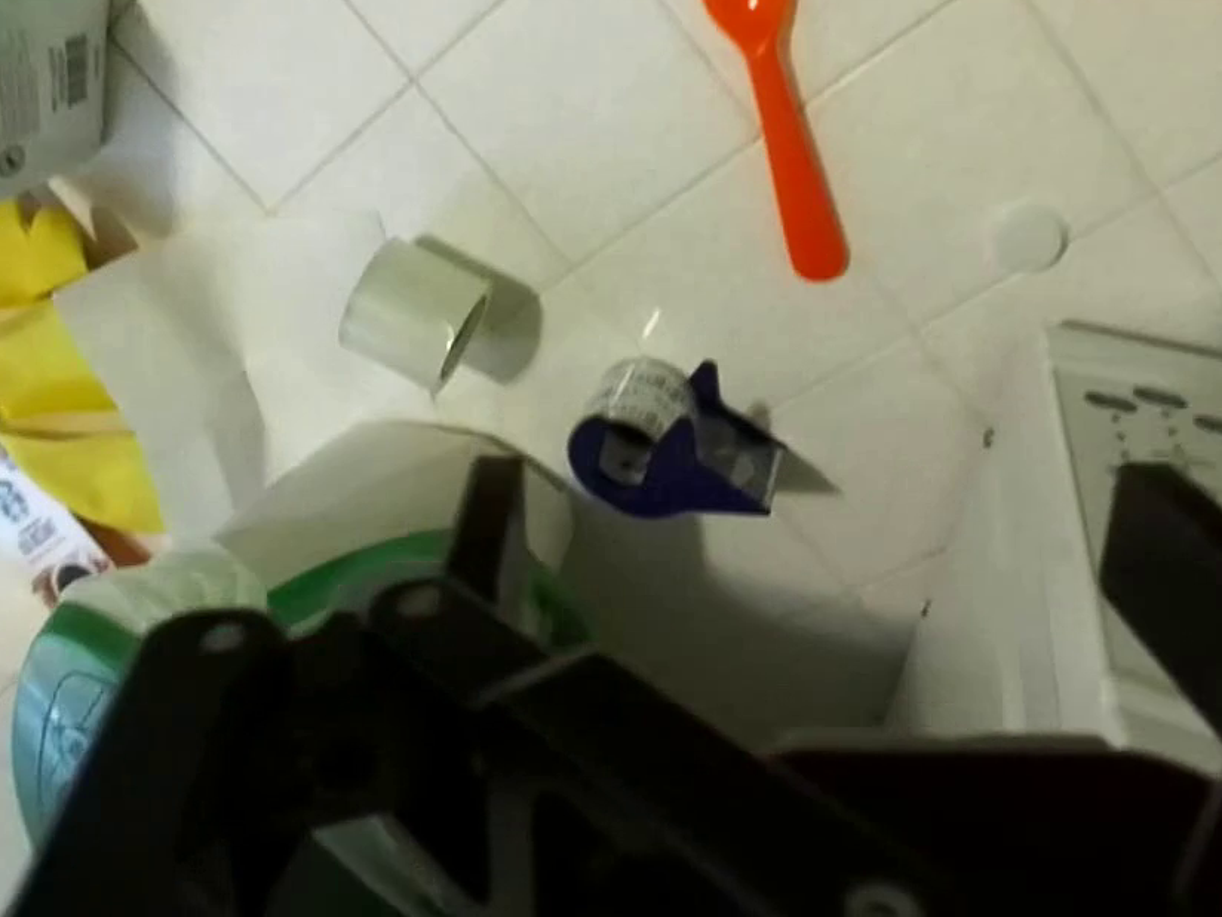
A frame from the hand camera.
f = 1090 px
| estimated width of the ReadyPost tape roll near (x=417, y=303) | 2.1 in |
